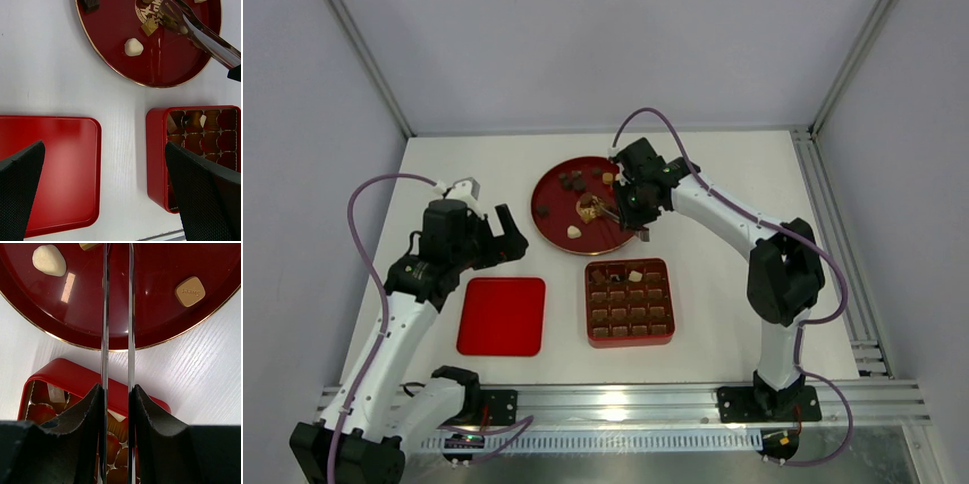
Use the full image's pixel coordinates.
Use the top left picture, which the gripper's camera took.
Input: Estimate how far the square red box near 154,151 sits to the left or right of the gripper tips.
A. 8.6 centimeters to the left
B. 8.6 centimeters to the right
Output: B
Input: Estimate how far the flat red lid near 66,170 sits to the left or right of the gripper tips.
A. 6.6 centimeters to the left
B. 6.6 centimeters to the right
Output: A
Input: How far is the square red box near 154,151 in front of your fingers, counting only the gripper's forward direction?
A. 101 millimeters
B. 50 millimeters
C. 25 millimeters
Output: A
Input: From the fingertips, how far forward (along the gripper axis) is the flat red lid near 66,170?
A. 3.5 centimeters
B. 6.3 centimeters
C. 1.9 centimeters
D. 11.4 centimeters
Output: B
